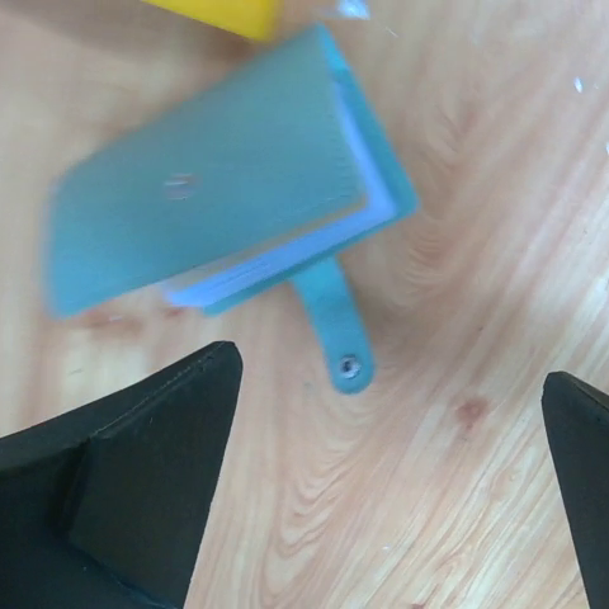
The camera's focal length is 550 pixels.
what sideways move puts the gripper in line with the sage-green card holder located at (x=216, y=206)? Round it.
0.05 metres left
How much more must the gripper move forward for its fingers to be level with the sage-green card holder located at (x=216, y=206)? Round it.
0.04 metres
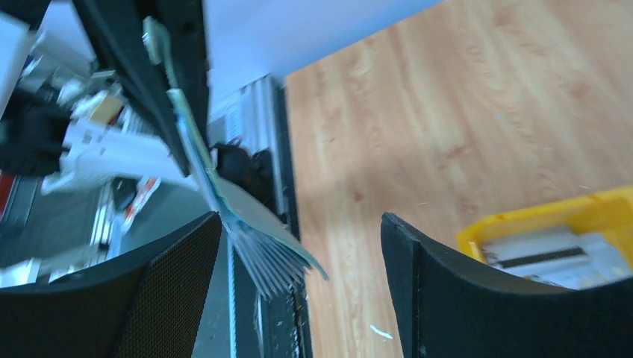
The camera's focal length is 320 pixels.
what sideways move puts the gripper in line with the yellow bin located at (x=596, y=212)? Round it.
0.32 metres right
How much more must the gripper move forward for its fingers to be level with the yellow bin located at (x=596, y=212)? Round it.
0.12 metres
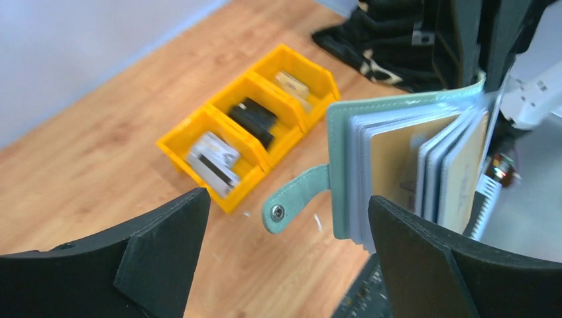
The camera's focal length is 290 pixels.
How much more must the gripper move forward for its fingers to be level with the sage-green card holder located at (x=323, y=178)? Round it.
0.03 metres
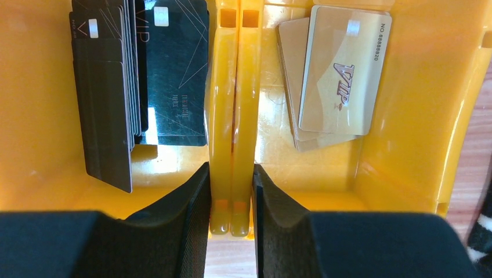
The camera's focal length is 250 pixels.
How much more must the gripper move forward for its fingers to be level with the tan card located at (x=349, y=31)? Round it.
0.10 metres
